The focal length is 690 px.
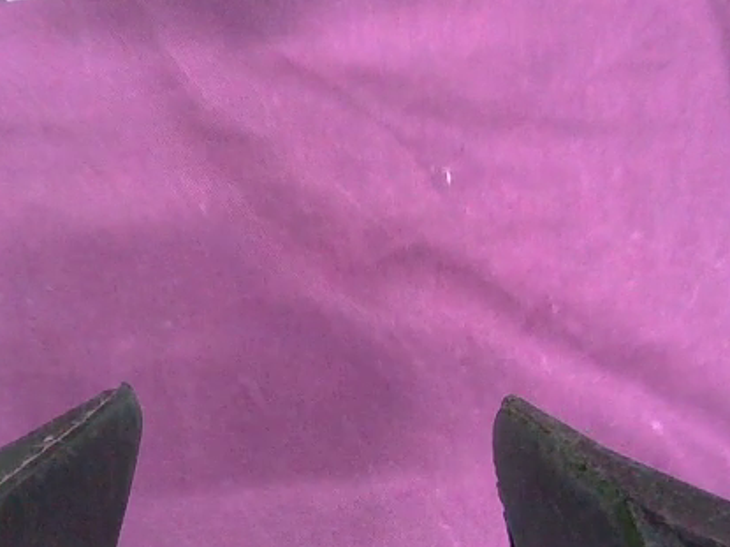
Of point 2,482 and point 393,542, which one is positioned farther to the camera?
point 393,542

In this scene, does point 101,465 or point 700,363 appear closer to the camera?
point 101,465

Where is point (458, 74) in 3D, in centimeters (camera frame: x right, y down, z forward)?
(2.5, -5.3, 19.2)

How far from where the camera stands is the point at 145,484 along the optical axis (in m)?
0.190

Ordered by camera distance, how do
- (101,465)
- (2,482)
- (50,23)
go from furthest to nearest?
(50,23), (101,465), (2,482)

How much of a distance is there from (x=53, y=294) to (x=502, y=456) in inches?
5.10

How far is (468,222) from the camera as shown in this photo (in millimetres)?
192

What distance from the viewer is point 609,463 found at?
104mm

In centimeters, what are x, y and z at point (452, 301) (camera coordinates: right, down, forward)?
(2.4, 0.8, 19.2)

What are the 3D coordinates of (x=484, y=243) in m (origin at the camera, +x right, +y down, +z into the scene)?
(0.032, -0.008, 0.192)

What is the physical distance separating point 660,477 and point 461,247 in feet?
0.331

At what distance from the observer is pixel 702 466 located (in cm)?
19.3

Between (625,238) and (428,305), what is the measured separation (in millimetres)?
56

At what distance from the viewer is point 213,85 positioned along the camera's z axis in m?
0.190

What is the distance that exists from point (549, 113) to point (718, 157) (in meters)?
0.047

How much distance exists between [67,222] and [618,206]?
0.152m

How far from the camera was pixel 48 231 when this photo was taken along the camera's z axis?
189 millimetres

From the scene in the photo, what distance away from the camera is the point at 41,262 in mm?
189

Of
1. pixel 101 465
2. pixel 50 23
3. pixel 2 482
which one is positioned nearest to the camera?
pixel 2 482

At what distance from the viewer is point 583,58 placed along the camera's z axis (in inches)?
7.57

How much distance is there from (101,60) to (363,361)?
0.110 meters

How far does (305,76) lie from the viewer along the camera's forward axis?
0.191 meters
